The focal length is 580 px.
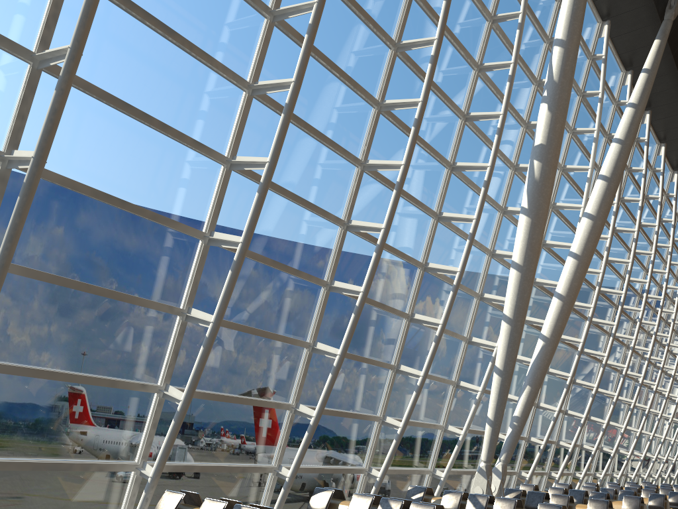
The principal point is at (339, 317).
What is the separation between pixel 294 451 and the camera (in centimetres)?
1052

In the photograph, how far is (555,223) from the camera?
17.1 metres

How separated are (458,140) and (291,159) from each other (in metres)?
4.80

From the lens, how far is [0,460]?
22.2ft

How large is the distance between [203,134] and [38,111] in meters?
2.16

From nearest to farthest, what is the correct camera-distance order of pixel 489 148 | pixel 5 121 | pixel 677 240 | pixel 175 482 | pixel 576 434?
pixel 5 121
pixel 175 482
pixel 489 148
pixel 576 434
pixel 677 240

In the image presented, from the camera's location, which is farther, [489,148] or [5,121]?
[489,148]

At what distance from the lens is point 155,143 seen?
24.6 feet

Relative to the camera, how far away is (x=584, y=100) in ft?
55.5

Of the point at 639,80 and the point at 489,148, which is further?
the point at 639,80

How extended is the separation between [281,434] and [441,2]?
874 centimetres

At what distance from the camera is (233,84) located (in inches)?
323

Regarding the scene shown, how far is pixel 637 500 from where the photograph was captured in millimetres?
14721

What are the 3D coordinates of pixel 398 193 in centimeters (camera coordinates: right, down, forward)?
(100, -207, 973)

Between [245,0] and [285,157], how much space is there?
2.20 meters

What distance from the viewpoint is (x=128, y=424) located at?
26.1ft

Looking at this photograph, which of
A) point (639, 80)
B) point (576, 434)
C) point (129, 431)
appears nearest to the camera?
point (129, 431)

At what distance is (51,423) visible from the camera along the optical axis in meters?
7.16

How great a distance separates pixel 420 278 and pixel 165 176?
623 cm

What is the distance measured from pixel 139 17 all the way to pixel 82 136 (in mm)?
1633

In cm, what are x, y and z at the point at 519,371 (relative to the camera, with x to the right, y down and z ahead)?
(530, 157, 1716)

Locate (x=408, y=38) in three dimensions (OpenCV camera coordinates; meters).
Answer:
(1.29, -5.17, 10.80)

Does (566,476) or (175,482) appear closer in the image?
(175,482)
